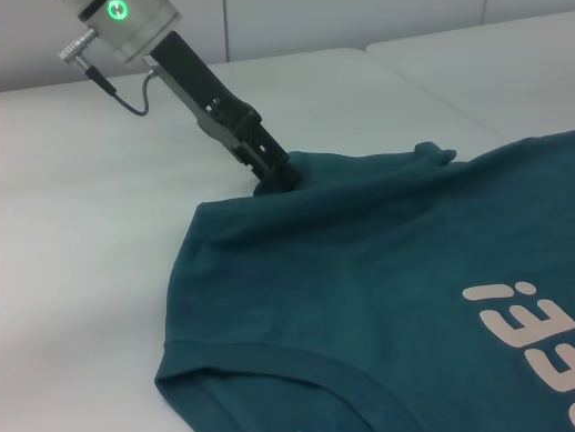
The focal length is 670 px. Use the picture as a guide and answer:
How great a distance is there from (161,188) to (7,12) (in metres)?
0.340

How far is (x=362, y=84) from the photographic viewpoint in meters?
0.791

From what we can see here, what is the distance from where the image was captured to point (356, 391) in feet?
1.254

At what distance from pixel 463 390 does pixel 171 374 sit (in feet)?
0.547

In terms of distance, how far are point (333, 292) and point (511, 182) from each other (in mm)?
221

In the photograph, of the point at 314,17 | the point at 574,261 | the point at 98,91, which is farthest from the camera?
the point at 314,17

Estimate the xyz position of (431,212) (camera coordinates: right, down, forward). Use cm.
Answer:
(11.6, -0.3, 54.3)

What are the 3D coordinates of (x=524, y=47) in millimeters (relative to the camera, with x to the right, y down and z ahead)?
(317, -226, 903)

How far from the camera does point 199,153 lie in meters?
0.640

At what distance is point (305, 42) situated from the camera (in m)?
0.919

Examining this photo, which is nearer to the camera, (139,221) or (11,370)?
(11,370)

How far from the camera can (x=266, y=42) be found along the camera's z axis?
0.899 metres

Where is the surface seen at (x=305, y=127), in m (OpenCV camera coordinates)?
(0.019, -0.092, 0.691)

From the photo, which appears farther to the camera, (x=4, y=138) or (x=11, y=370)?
(x=4, y=138)

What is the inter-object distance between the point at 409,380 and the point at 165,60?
279 millimetres

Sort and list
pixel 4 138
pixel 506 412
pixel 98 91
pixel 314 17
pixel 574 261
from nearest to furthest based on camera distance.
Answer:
1. pixel 506 412
2. pixel 574 261
3. pixel 4 138
4. pixel 98 91
5. pixel 314 17

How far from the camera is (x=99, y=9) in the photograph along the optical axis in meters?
0.450

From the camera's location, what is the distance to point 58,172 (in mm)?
608

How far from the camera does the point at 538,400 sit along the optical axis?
376mm

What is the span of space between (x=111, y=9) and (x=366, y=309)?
261 millimetres

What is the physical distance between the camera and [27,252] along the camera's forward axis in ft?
1.650

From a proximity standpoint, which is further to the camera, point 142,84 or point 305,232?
point 142,84

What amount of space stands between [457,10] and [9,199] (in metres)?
0.697
